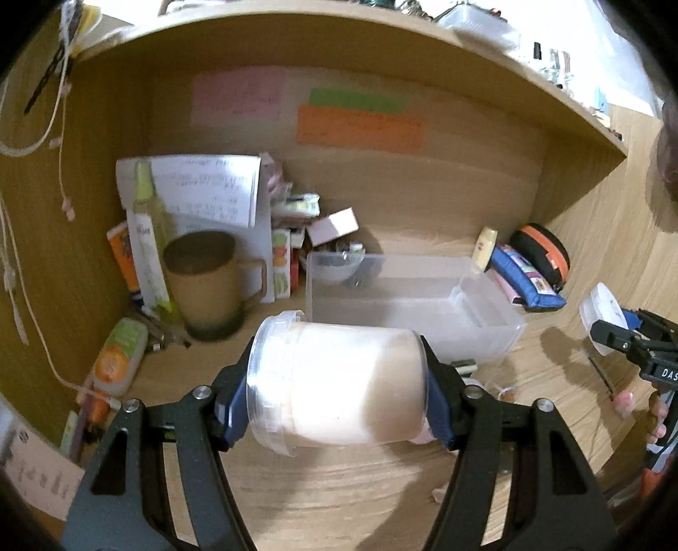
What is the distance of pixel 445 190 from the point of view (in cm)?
43.9

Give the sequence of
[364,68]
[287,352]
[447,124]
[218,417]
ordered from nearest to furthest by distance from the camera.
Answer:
1. [218,417]
2. [287,352]
3. [364,68]
4. [447,124]

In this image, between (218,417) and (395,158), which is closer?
(218,417)

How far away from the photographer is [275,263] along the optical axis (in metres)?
0.350

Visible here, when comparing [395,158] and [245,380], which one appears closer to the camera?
[245,380]

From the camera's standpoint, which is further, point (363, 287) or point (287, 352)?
point (363, 287)

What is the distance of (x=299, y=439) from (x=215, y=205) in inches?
9.35

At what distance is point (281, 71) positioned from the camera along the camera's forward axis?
0.298m

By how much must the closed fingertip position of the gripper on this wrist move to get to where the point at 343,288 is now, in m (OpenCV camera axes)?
(0.007, -0.013, 0.268)

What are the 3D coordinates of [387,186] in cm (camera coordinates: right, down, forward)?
(8.4, -15.0, 42.5)

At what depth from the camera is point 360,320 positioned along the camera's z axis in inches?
14.12

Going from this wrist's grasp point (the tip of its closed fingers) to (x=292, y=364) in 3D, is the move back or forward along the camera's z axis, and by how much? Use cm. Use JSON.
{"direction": "back", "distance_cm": 4.2}

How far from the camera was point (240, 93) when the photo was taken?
307mm

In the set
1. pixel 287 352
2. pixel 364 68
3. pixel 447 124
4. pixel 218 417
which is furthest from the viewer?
pixel 447 124

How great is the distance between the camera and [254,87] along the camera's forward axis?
1.004ft

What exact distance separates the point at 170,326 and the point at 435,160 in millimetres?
493

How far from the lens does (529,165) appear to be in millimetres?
416

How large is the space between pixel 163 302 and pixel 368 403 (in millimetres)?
322

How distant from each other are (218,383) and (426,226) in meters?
0.466

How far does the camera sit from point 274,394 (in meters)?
0.082

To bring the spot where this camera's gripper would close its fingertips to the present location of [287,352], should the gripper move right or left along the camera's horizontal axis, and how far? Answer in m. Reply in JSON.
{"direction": "left", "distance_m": 0.019}

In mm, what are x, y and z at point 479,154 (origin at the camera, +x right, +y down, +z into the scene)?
(266, -226, 403)

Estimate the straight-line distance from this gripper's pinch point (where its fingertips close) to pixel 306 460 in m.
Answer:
0.148

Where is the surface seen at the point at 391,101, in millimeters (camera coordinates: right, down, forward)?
(84, -275, 344)

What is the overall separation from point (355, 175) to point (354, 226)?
98 mm

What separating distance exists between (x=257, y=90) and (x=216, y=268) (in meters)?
0.280

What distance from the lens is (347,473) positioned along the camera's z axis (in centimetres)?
18.2
